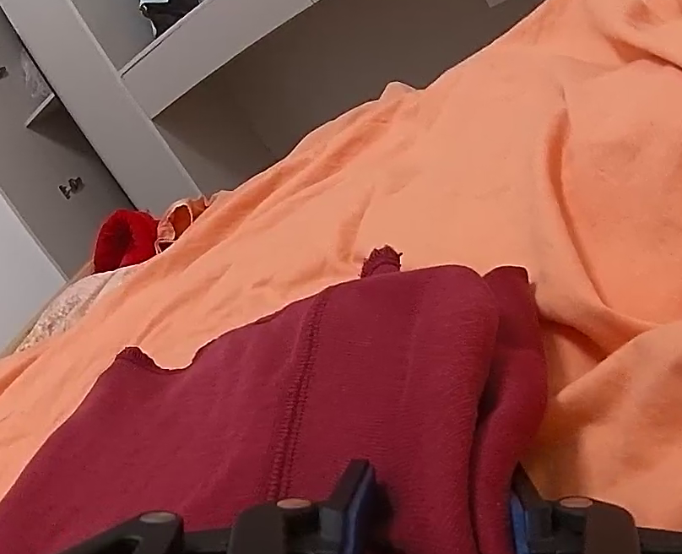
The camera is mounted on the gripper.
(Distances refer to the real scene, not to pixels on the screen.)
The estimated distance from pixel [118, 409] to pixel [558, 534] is 191 millimeters.
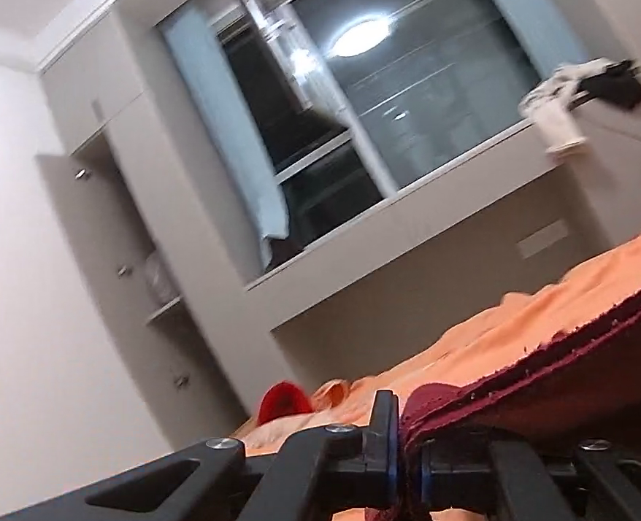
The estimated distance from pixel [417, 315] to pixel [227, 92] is 1393 millimeters.
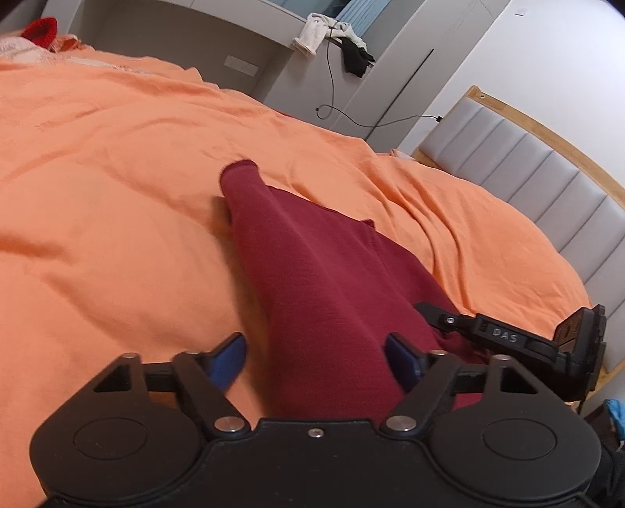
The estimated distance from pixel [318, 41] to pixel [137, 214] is 1532 millimeters.
